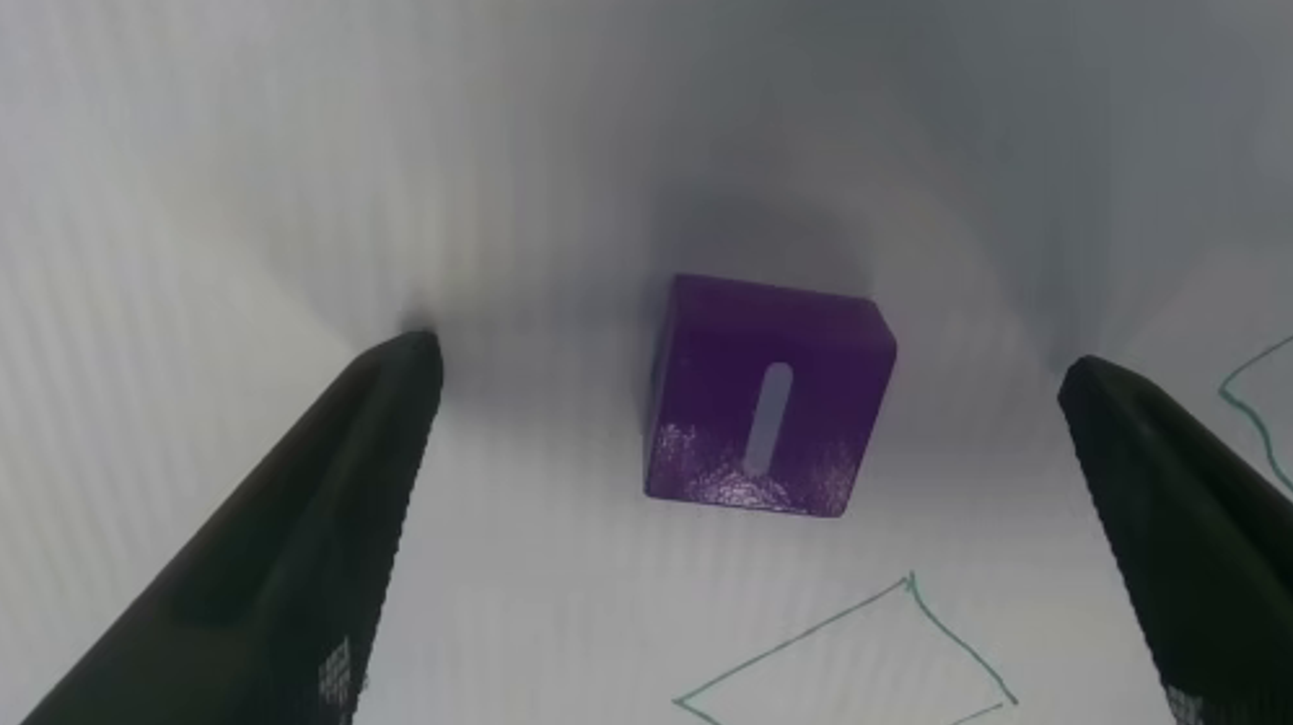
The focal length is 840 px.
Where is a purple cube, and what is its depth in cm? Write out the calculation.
Position in the image: (776, 353)
Opposite edges: (655, 383), (876, 414)
Size in pixels = √((876 − 655)² + (414 − 383)²) = 223 px
Physical size ≈ 3.0 cm
Depth = focal length × physical size ÷ size in pixels = 840 × 3.0 ÷ 223 = 11.3 cm
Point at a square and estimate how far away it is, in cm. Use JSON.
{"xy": [874, 684], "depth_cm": 16.6}
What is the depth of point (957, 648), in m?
0.16
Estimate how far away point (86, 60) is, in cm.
10.4
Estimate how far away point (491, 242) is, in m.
0.12
